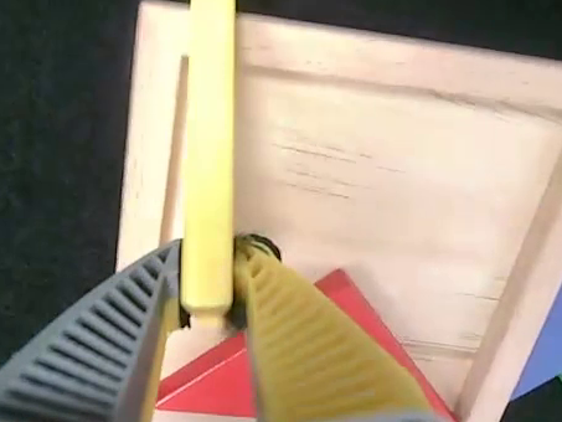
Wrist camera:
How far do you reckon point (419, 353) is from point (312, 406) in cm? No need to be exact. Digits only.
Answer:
9
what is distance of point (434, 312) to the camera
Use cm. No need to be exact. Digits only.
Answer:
16
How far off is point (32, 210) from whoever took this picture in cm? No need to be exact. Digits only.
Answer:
13
